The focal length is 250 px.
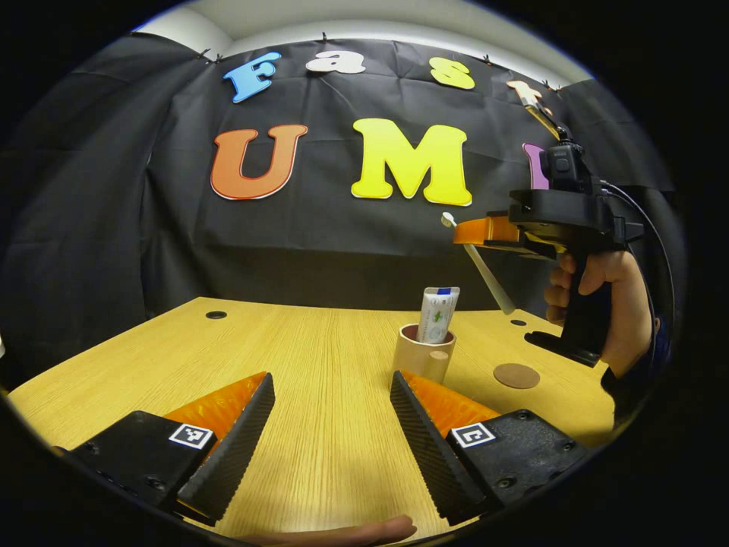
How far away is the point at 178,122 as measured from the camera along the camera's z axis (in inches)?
18.37

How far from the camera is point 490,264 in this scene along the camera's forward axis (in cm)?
65.7

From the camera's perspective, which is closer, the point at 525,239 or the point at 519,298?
the point at 525,239

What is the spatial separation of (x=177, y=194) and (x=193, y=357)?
22.12 inches

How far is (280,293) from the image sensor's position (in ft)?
2.043

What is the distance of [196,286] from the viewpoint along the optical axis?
1.949 ft

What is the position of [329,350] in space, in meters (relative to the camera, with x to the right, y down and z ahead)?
(-0.056, 0.148, 0.387)

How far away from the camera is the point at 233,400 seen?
0.094 metres

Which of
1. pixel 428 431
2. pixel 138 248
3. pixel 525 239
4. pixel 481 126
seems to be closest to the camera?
pixel 428 431

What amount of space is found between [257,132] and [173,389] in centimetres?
74.6

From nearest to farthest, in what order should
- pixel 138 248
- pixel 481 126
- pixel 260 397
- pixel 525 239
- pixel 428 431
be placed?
pixel 428 431, pixel 260 397, pixel 525 239, pixel 138 248, pixel 481 126

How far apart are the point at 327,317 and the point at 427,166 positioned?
525 mm

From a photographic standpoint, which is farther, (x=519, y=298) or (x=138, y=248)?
(x=519, y=298)

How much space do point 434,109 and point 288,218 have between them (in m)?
0.614

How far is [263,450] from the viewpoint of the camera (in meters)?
0.148

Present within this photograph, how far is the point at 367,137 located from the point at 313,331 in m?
0.588

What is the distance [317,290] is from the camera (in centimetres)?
63.0

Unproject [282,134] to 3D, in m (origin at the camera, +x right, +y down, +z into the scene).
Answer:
(-0.221, -0.461, 0.567)

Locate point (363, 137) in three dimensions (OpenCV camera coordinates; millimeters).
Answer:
(9, -433, 581)

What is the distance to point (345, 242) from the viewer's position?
0.606 meters

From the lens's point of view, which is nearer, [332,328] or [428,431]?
[428,431]

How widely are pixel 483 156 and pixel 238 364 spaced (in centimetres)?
85.2

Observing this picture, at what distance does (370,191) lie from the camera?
60.0cm
